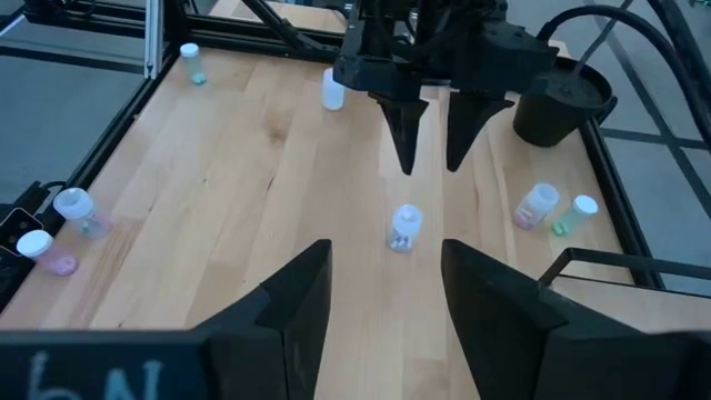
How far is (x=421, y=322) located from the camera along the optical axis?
400 millimetres

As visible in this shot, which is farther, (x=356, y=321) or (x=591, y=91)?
(x=591, y=91)

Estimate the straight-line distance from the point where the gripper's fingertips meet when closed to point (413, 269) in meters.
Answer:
0.342

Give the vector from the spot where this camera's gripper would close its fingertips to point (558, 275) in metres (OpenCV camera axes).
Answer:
(0.151, 0.043, 0.173)

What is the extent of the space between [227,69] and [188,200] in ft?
0.928

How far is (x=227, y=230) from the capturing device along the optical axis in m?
0.448

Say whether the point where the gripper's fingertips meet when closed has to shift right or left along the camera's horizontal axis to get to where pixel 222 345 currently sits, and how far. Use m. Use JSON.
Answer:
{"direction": "left", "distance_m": 0.025}

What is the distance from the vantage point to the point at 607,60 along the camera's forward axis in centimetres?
241.8

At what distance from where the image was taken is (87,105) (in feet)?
5.578

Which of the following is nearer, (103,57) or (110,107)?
(110,107)

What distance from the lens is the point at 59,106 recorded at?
1684mm

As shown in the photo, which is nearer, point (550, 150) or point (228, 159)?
point (228, 159)

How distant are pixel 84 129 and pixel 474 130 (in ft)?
6.110

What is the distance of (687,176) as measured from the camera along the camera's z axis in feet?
5.878

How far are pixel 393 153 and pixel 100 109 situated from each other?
173.8cm

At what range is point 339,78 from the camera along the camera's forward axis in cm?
27.8

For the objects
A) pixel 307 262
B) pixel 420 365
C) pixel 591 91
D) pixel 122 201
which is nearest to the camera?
pixel 307 262

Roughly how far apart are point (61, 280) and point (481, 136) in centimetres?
59.7

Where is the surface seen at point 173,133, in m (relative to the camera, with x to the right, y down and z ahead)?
(-0.270, -0.095, 0.535)

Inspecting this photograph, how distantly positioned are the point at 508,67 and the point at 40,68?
2.419m

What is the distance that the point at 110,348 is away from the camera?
0.034 meters

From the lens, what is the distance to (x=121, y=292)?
394mm

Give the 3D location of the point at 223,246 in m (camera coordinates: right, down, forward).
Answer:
(-0.158, 0.059, 0.436)

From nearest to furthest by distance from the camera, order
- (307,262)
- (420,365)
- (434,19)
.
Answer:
(307,262), (434,19), (420,365)

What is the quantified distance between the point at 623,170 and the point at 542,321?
217.2cm

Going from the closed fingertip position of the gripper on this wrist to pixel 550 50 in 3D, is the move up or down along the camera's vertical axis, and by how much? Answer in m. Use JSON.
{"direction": "up", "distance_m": 0.116}

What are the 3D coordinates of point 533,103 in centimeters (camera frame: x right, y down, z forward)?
(26.6, -13.8, 53.1)
